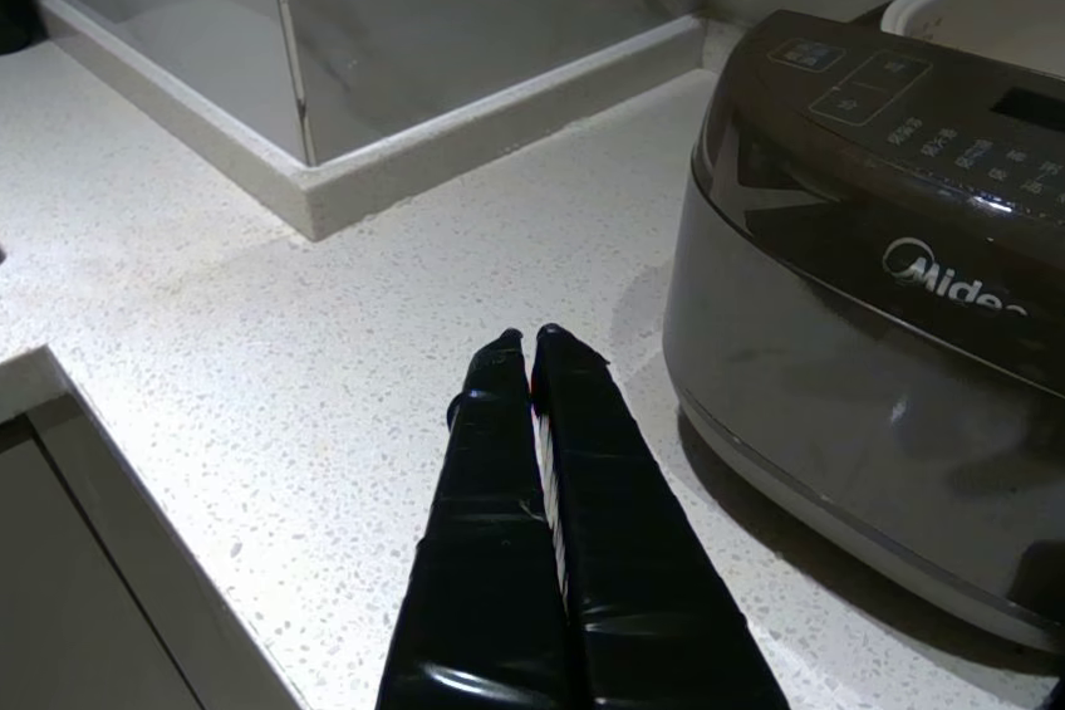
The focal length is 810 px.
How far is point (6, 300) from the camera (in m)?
0.494
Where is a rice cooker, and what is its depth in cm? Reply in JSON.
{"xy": [970, 308], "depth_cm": 21.9}
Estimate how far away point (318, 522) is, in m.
0.371
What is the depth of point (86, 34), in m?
0.691
